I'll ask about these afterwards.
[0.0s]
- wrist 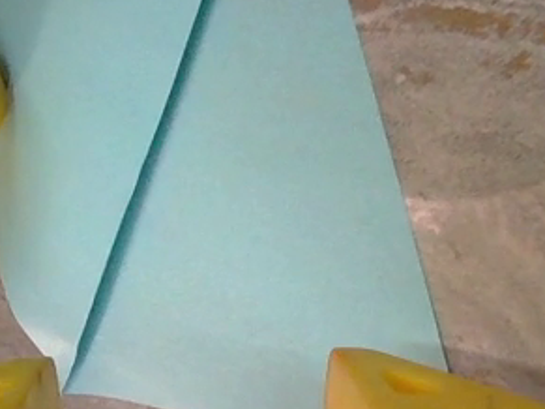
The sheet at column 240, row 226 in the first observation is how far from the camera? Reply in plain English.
That's 4.8 in.
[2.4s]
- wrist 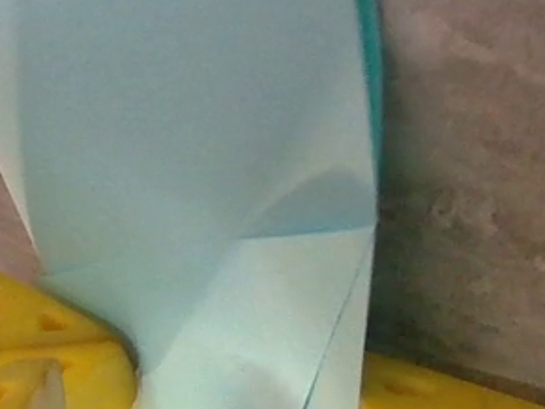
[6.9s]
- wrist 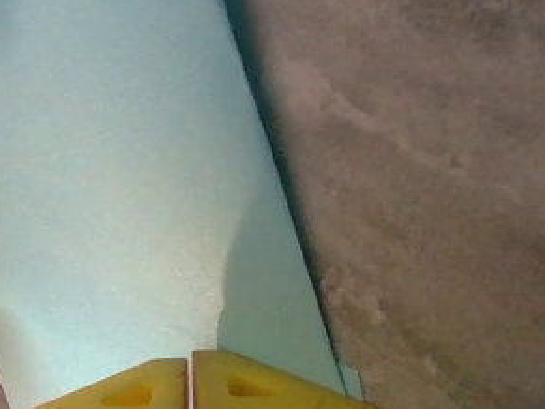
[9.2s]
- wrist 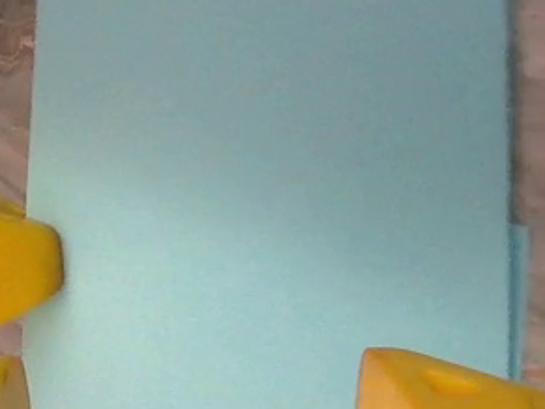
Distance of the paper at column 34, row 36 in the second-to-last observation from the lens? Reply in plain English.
It's about 3.6 in away.
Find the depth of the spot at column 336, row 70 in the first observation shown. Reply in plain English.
Roughly 3.9 in.
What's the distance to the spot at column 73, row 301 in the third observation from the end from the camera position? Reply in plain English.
Depth: 5.9 in.
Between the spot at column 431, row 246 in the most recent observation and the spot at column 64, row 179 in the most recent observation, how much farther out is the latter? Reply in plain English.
2.7 in more distance.
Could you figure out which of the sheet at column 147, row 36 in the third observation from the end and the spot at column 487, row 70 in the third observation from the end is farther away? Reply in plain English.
That's the sheet at column 147, row 36 in the third observation from the end.
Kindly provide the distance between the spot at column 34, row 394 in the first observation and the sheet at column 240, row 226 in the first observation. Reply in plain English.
Best guess: 1.9 in.
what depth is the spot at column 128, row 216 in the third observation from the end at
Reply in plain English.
It's 5.1 in away.
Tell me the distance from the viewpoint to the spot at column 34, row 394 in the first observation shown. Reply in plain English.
I'd say 3.2 in.
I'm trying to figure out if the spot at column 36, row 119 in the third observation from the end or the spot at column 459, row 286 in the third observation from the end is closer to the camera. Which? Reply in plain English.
It's the spot at column 459, row 286 in the third observation from the end.
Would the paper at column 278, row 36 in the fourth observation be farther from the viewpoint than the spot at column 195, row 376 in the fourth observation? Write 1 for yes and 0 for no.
0
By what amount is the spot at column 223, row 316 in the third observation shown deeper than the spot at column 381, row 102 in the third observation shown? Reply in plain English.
Something like 1.1 in.
